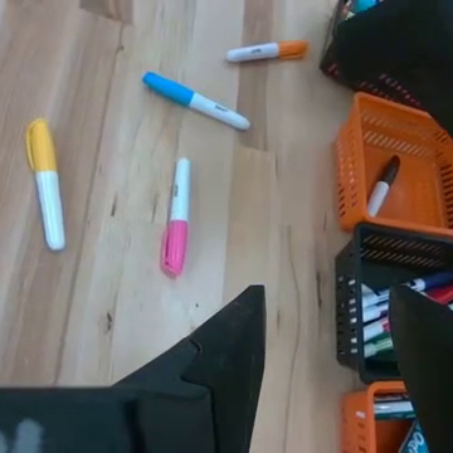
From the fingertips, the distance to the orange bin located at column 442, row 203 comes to 34 centimeters.
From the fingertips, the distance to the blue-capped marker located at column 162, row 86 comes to 26 centimeters.
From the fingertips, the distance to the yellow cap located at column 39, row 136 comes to 24 centimeters.
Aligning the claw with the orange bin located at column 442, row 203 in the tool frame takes 15 centimeters to the right and 7 centimeters down.
